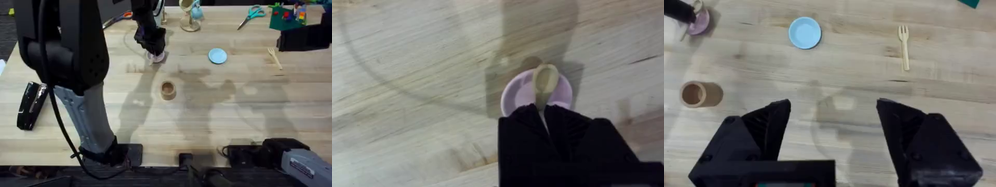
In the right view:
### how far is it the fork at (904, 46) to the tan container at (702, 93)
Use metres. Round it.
Roughly 0.50 meters.

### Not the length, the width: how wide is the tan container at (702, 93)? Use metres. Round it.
Roughly 0.06 meters.

